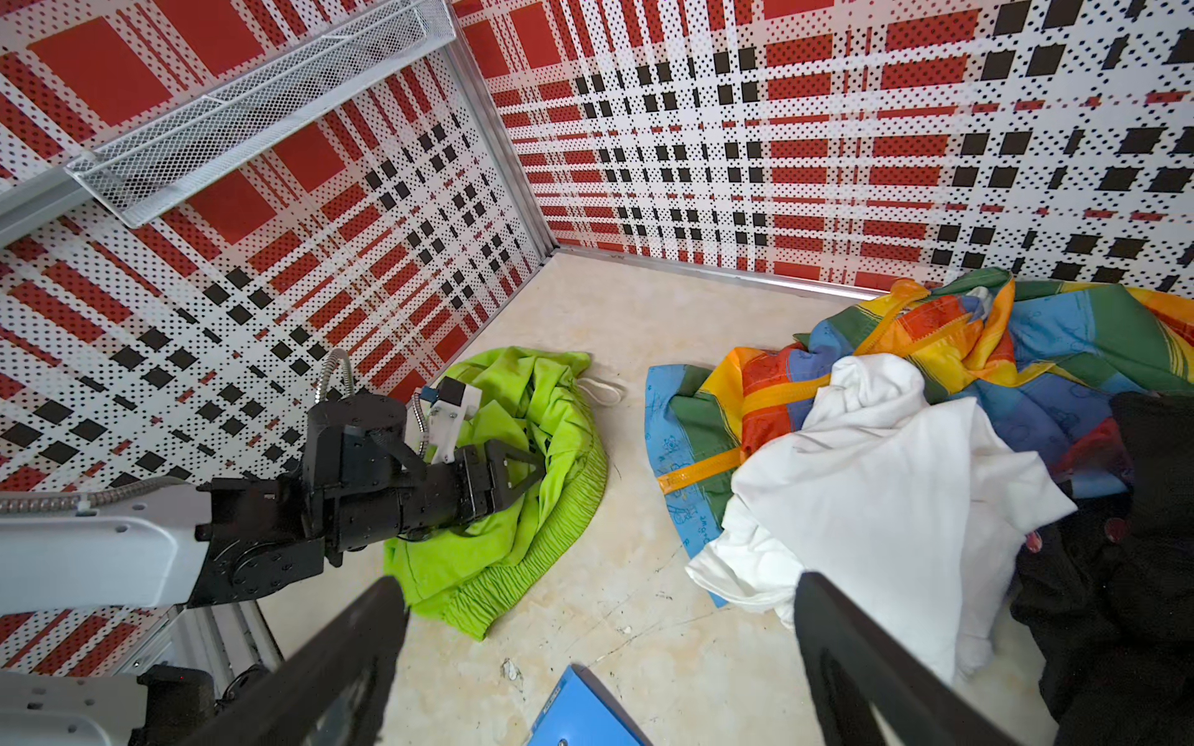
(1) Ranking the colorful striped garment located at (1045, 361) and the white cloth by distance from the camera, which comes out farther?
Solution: colorful striped garment
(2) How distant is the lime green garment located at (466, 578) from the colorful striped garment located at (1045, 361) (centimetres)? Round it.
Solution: 59
